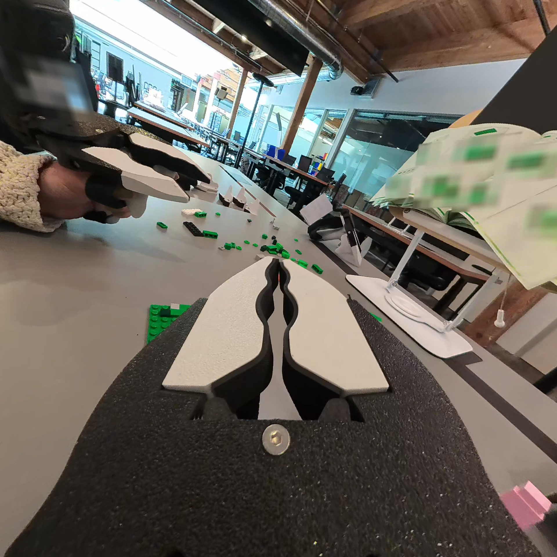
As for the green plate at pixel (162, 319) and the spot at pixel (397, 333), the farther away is the spot at pixel (397, 333).
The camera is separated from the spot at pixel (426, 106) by 393 cm.
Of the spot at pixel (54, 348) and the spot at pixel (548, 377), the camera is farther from the spot at pixel (548, 377).
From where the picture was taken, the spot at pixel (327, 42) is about 405 cm away.
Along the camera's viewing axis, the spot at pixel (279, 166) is 376 cm out.
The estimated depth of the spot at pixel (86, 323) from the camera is 18 cm.
